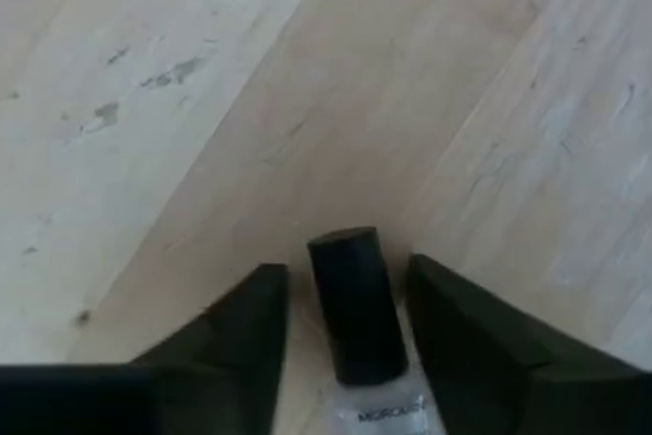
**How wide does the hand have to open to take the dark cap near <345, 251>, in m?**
0.014 m

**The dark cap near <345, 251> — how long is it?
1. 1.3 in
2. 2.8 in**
1

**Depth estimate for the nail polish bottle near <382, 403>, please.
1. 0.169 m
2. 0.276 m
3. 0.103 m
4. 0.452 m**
3

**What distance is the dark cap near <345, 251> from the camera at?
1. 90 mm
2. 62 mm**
1

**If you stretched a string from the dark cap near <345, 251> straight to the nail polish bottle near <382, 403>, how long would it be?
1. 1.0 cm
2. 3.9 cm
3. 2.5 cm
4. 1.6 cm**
2

